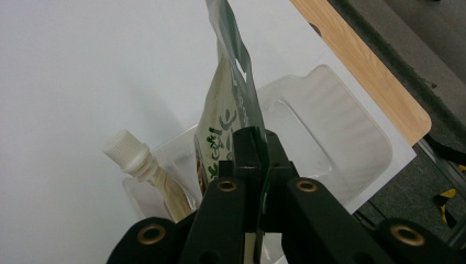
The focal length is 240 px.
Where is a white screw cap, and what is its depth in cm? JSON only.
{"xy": [125, 150], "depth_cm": 11.9}
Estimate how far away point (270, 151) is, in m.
0.092
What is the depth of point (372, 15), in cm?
128.5
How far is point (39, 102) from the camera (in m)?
0.288
